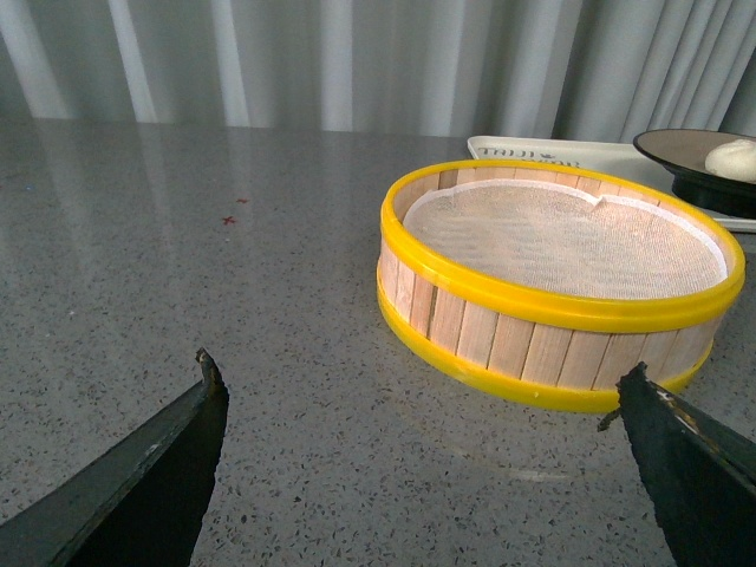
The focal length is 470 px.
Aligning the TCP with the wooden steamer basket near column 526, row 345 requires a shift to the right.
The forward offset of the wooden steamer basket near column 526, row 345 from the gripper's fingertips along the gripper's pointing direction is 103 mm.
